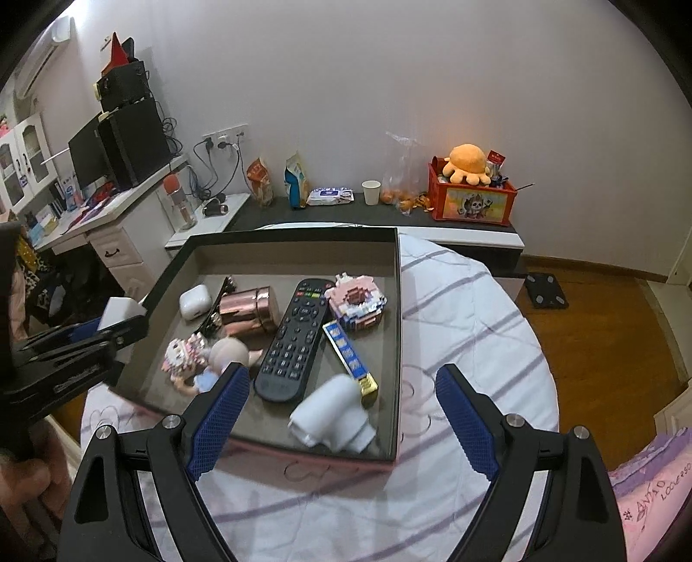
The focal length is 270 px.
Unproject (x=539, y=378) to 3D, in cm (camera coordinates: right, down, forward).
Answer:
(19.5, 8.1, 20.0)

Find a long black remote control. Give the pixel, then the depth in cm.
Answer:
(292, 342), 24.1 cm

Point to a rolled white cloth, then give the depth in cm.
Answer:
(331,417), 16.2 cm

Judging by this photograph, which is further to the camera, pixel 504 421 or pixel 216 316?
pixel 216 316

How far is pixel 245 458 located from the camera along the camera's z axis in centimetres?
18.7

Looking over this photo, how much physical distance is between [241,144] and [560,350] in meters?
1.730

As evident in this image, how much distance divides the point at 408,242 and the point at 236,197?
3.559ft

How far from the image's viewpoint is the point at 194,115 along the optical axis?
88.3 centimetres

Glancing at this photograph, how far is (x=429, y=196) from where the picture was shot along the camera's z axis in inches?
40.06

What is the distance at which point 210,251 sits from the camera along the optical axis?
337 mm

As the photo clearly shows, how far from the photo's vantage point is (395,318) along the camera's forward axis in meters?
0.267

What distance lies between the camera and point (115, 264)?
0.861 m

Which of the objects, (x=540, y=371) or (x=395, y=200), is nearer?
(x=540, y=371)

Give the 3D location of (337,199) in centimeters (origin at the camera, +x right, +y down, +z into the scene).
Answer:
(-1.1, -39.9, 105.1)

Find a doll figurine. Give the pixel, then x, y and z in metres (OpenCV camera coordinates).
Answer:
(212,359), at (-0.113, 0.056, 0.212)

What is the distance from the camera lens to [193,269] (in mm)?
334

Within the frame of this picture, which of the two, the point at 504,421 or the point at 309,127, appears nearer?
the point at 504,421

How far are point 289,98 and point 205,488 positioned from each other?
1177 mm

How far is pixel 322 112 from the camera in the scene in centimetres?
88.0

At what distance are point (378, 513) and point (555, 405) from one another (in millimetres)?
193
